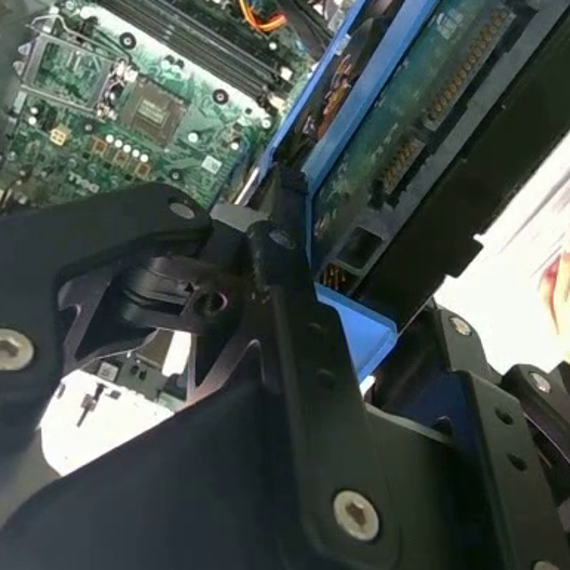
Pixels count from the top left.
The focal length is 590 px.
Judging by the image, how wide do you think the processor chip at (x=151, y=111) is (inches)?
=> 1.7 in.
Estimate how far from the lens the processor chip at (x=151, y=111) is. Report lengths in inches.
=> 17.3 in.
